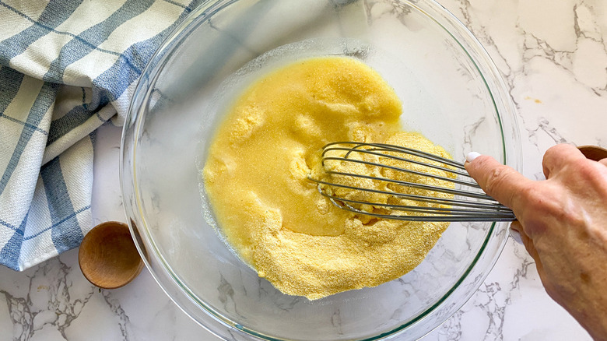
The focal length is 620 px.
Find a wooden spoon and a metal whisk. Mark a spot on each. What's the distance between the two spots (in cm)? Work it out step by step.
Wooden spoon: pixel (109, 255), depth: about 49.3 cm
Metal whisk: pixel (400, 191), depth: about 46.9 cm
Offset across the image: about 23.5 cm
Depth offset = 49.3 - 46.9 = 2.4 cm
Straight-line distance = sqrt(offset across the image^2 + depth offset^2) = sqrt(23.5^2 + 2.4^2) = 23.6 cm
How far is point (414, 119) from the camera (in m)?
0.490
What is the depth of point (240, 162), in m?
0.485
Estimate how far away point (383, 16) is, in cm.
48.9
